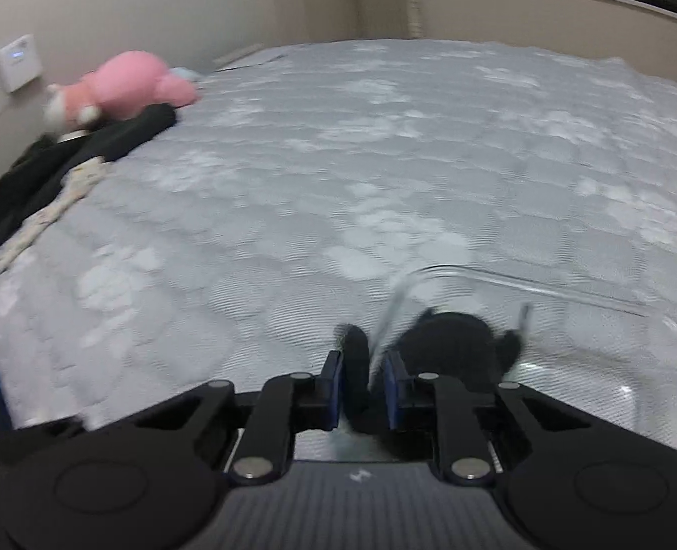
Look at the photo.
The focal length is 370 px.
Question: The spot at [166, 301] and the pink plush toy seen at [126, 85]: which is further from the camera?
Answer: The pink plush toy seen at [126, 85].

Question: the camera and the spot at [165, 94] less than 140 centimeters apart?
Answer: Yes.

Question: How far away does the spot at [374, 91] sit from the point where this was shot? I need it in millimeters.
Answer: 671 millimeters.

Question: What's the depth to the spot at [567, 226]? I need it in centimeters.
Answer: 31 centimeters.

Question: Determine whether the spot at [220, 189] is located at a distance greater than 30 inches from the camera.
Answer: No.

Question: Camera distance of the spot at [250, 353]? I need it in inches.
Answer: 11 inches.

